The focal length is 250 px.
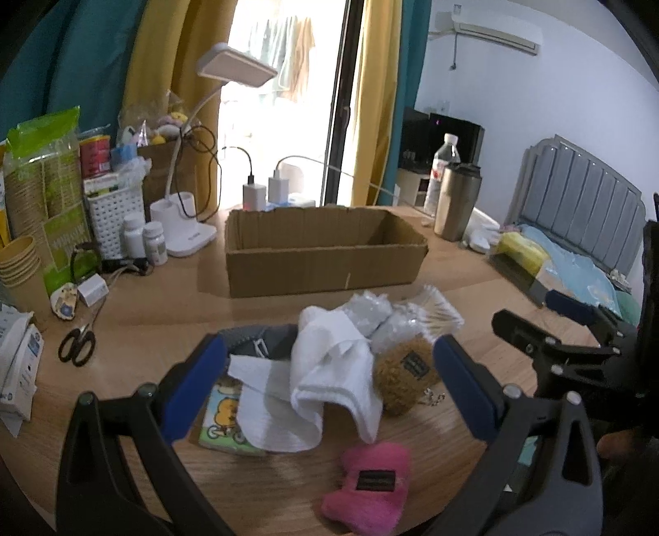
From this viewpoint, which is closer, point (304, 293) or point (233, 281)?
point (233, 281)

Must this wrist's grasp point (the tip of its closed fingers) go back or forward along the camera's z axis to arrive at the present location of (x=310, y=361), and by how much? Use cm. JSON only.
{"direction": "forward", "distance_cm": 3.3}

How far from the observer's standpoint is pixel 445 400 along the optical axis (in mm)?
198

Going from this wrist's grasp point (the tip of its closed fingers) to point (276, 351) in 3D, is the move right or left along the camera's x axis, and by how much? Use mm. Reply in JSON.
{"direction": "left", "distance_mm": 43}

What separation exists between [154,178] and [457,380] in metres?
0.515

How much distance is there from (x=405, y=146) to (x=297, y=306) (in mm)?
1682

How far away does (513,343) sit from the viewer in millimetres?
119

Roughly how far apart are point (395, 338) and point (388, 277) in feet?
0.406

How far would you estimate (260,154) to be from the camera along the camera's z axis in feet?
5.396

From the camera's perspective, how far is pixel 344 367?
174 millimetres

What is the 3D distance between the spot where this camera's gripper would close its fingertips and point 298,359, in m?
0.049

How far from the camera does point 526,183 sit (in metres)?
1.527

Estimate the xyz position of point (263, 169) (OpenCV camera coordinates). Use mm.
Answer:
(-472, -720, 1736)

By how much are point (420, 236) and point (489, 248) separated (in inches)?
9.67

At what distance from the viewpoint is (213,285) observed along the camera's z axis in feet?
1.002

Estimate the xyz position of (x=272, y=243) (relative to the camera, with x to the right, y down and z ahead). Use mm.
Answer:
(-85, -36, 385)

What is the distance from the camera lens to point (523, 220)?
5.420ft

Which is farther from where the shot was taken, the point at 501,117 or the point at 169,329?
the point at 501,117

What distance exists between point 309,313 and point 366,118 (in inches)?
39.83

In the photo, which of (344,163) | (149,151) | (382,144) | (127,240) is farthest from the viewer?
(344,163)

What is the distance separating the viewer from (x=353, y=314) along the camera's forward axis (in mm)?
231

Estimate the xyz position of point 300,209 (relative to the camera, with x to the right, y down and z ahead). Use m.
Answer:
(-0.040, -0.087, 0.373)

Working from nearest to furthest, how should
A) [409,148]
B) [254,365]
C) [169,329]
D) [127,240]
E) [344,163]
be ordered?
[254,365] → [169,329] → [127,240] → [344,163] → [409,148]

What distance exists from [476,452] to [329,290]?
25.3 centimetres

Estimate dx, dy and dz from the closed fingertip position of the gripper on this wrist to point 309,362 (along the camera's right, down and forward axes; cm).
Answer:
(-1.2, 3.0, 3.3)

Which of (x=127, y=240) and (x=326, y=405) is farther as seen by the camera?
(x=127, y=240)

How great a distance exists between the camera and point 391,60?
83.1cm
